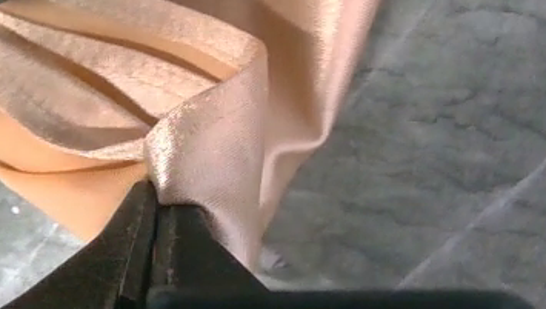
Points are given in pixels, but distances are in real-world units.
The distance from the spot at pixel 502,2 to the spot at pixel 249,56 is 5.7 cm.
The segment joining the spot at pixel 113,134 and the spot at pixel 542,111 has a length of 9.7 cm.
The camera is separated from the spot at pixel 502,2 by 15.3 cm.
